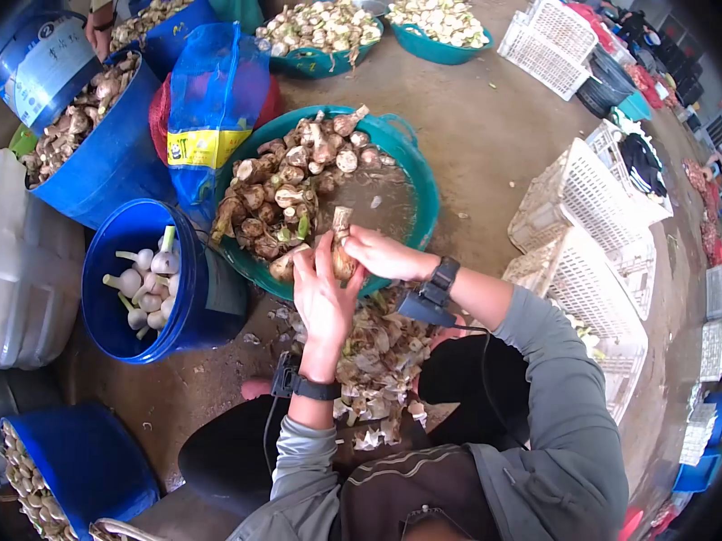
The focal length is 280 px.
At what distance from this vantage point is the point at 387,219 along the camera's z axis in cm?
70.8

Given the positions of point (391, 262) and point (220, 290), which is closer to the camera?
point (391, 262)

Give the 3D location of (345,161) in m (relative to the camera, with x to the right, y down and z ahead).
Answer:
(-0.038, -0.285, 0.686)

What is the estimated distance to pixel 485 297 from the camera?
30.9 centimetres

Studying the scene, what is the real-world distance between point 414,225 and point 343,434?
582 millimetres

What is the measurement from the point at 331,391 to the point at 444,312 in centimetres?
17.0

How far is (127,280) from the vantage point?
456mm

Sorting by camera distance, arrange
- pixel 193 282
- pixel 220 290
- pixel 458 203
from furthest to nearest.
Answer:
pixel 458 203, pixel 220 290, pixel 193 282

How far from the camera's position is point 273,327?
0.722m

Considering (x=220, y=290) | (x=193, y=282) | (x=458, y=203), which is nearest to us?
(x=193, y=282)

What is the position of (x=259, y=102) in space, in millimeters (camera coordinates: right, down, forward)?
(-268, -457, 614)

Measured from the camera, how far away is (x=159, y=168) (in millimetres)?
598

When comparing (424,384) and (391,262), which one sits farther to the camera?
(424,384)

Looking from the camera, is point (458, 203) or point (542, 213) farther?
point (458, 203)

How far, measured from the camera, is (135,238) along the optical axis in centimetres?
47.6

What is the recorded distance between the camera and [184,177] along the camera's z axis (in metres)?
0.652

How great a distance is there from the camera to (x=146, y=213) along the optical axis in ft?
1.555

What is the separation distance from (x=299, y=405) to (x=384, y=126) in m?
0.697

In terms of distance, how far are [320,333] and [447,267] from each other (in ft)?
0.571

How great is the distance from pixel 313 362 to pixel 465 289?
8.15 inches

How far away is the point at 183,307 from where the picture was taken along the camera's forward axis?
14.85 inches

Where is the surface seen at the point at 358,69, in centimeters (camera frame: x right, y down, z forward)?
(0.5, -87.5, 97.8)

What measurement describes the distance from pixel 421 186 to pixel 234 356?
0.680 m
